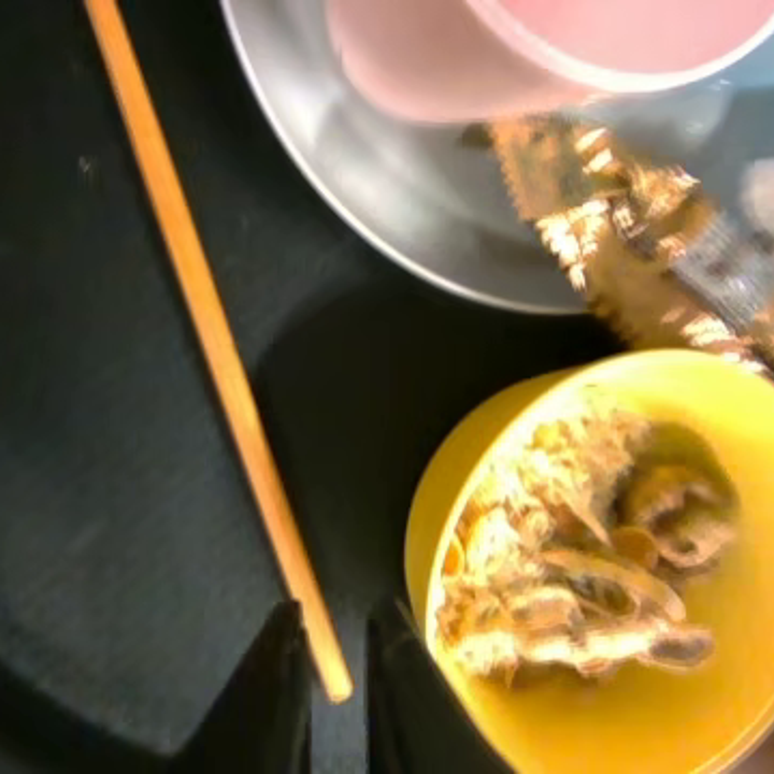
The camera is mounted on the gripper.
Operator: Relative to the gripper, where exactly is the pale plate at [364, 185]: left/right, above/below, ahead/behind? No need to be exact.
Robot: 1 centimeter right / 4 centimeters up / 11 centimeters forward.
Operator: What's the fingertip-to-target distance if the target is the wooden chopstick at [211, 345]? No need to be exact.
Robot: 10 centimeters.
